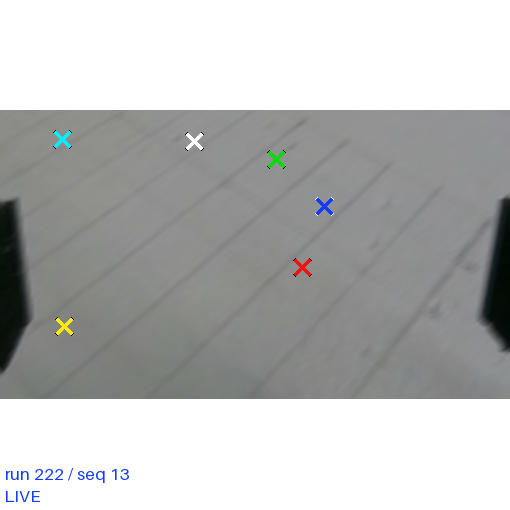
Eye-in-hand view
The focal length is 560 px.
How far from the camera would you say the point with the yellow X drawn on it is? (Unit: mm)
Roughly 157 mm.
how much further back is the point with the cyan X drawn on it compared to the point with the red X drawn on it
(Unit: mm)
About 31 mm.
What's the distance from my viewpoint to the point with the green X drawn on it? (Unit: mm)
Roughly 208 mm from the viewpoint.
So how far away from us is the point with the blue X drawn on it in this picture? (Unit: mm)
About 195 mm from the camera.
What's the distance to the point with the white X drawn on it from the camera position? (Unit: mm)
212 mm or so.
